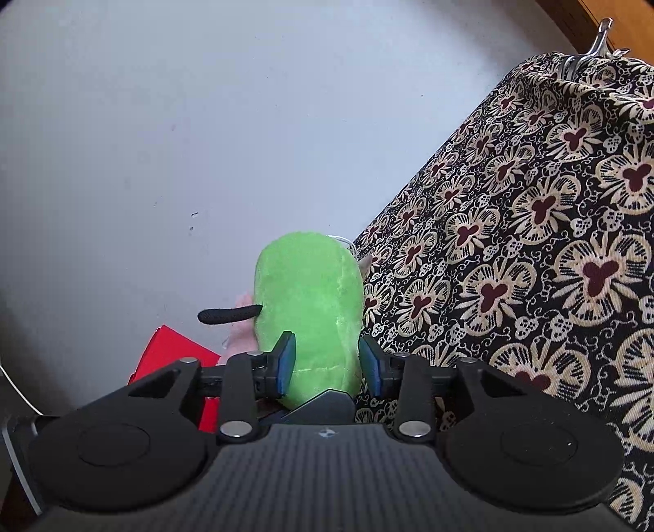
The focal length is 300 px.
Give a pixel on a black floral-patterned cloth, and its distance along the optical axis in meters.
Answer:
(531, 246), 0.116 meters

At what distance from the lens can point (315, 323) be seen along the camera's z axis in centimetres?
14.9

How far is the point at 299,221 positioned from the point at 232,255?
10.4 cm

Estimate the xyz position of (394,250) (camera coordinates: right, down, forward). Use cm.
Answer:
(5.1, -1.4, 23.6)

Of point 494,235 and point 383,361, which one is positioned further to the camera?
point 494,235

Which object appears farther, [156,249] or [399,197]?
[156,249]

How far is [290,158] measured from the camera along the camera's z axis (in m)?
0.296

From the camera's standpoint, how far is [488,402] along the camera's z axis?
0.202 ft

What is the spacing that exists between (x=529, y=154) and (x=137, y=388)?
210 millimetres

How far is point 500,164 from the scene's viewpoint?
0.535ft

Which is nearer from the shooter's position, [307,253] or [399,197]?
[307,253]

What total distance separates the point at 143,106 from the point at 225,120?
10.9cm

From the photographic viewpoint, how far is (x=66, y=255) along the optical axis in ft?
1.358

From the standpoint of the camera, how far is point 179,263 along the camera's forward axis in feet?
1.297

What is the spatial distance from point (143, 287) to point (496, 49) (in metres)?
0.571

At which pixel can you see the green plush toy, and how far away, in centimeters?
(309,302), 15.8 centimeters

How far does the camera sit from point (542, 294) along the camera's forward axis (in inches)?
3.90

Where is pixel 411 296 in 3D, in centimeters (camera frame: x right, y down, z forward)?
(5.1, 1.8, 18.4)

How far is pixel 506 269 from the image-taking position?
0.124 meters
